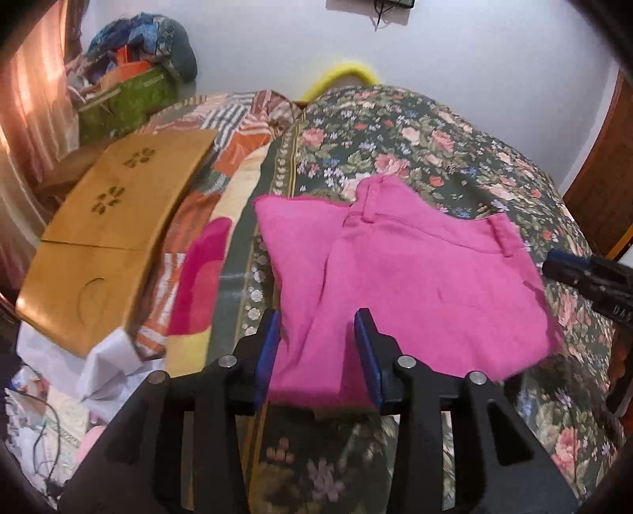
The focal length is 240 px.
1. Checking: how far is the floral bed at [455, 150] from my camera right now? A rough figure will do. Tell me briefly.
Looking through the camera, the floral bed at [455, 150] is about 0.39 m away.
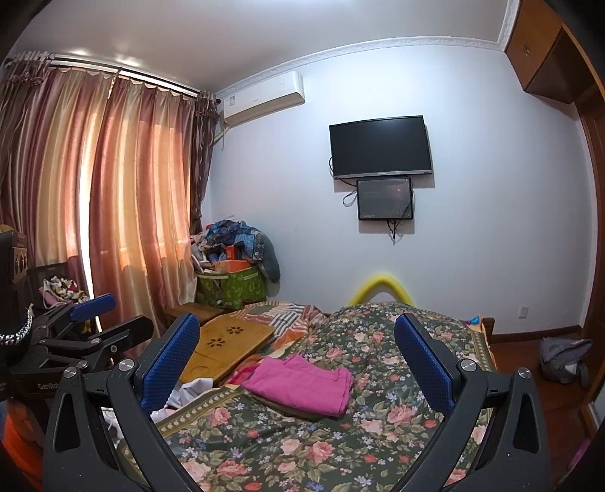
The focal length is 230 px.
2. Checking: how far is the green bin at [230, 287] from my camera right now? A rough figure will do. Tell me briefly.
Looking through the camera, the green bin at [230, 287] is about 1.74 m away.
